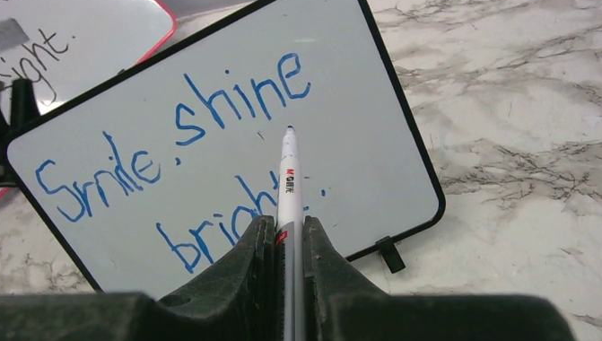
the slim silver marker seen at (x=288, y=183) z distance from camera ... 15.7 centimeters
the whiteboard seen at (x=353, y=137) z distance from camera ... 29.2 centimeters
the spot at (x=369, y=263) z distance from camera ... 34.2 centimeters
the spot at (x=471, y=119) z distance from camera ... 39.4 centimeters
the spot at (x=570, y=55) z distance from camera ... 39.8 centimeters
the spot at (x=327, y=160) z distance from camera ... 29.8 centimeters
